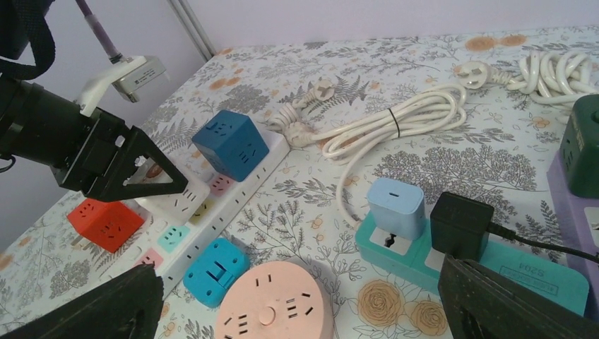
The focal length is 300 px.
If I tell someone to run a cable straight from the camera to one object, which needs more cable, the white cube at [173, 201] or the black adapter?
=> The white cube
Sweeping your eyes across from the right edge, would the black adapter be seen before or after the midpoint?
=> Before
In pixel coordinates where y counts downward from the top row, which of the round pink socket or the black adapter has the smaller y value?
=> The black adapter
Would the black adapter appear on the left or right if this photo were shown mirrored?
=> Left
Swiping on a touchscreen showing this image from the white cube at [173, 201] straight over to the light blue charger, would the swipe go left or right?
=> Right
To come at the white cube at [173, 201] from its side facing the gripper, should you approach it from its left or right, in the camera's view?
=> Right
